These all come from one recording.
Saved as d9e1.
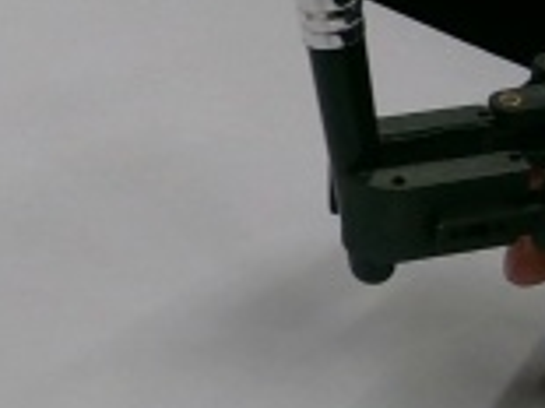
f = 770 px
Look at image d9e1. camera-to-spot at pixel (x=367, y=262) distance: 19.0 centimeters
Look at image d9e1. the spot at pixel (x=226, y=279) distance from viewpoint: 25.7 centimeters
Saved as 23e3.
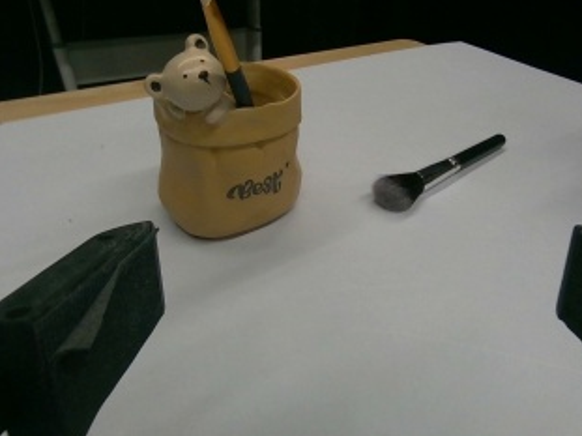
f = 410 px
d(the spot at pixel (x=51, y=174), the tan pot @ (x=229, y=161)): 15.3 centimeters
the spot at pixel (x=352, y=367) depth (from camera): 17.6 centimeters
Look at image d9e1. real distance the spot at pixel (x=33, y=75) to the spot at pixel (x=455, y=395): 21.5 centimeters
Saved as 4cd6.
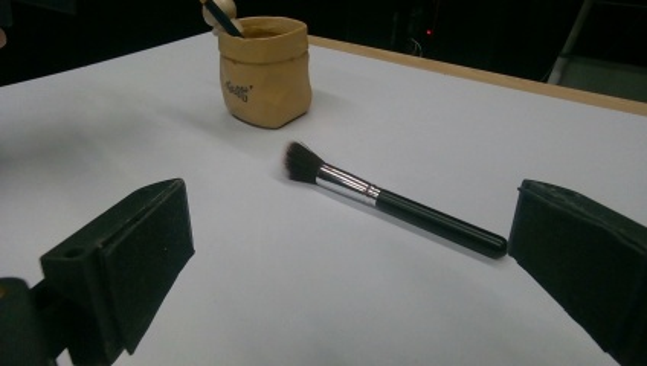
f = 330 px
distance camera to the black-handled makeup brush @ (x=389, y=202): 19.6 centimeters
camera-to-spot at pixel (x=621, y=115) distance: 29.4 centimeters
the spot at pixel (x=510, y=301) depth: 15.6 centimeters
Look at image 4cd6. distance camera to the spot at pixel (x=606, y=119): 28.9 centimeters
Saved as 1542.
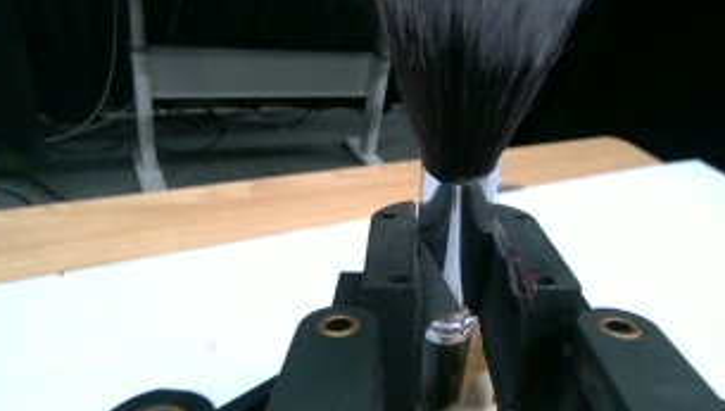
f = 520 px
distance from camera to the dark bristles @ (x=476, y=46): 7.2 centimeters
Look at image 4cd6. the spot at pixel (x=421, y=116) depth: 30.4 centimeters
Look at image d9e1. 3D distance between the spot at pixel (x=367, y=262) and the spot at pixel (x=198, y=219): 10.3 centimeters
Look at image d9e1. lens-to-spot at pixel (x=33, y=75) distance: 33.0 centimeters
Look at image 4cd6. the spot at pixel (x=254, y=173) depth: 24.4 centimeters
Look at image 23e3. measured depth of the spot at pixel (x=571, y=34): 99.8 centimeters
